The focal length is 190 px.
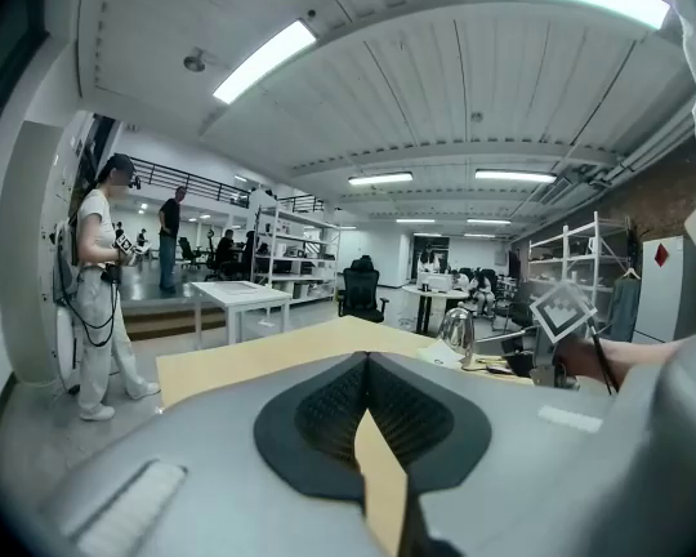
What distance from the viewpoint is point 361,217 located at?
5.197 metres

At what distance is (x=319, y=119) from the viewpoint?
1.977 meters

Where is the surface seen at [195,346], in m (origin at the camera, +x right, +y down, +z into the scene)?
(-1.632, 0.751, 1.774)

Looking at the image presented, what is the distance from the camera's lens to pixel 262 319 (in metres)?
3.028

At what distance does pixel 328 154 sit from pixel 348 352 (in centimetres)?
321.3

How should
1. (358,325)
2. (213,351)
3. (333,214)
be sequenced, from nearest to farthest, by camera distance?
(213,351), (358,325), (333,214)

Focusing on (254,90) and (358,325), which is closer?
(358,325)

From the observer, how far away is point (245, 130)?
2216mm

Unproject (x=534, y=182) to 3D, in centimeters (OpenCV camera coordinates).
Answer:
(342.2, -170.4, 238.2)

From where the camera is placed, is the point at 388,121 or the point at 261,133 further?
the point at 261,133

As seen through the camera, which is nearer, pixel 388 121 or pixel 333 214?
pixel 388 121

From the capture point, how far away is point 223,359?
0.574m

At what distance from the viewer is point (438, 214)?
4.614m

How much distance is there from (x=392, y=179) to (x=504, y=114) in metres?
1.843

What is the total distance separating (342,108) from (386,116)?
0.530 meters

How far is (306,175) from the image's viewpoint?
3.465 m

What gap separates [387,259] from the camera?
5.181m

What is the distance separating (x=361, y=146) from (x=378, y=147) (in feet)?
0.847

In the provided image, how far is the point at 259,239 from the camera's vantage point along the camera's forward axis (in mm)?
3542

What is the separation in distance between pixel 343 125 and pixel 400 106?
0.806m

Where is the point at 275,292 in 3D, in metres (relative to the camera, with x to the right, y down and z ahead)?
(-0.638, 0.124, 1.662)

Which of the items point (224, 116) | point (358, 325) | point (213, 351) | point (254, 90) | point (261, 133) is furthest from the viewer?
point (261, 133)

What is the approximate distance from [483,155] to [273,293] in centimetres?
300.9
